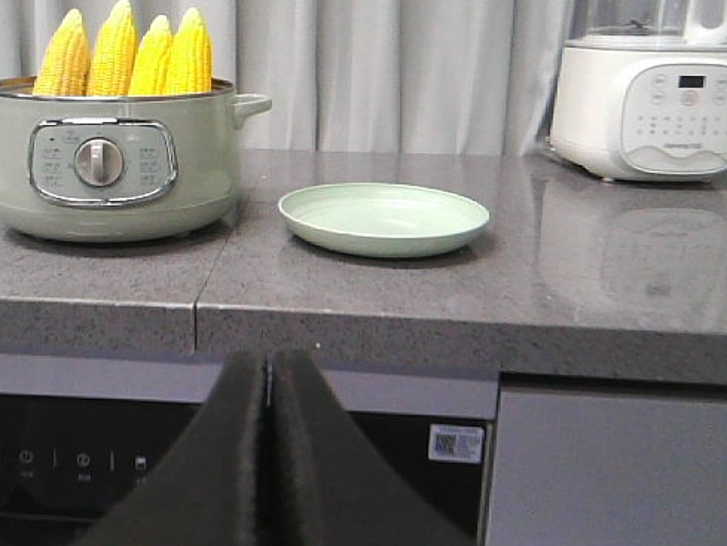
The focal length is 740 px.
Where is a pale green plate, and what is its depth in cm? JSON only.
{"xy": [382, 220], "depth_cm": 73.0}
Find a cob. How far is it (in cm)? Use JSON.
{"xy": [61, 76], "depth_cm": 73.9}
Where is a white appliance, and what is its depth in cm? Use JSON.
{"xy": [650, 106], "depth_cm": 88.1}
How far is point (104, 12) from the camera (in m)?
1.126
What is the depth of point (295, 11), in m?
1.092
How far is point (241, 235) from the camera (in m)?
0.703
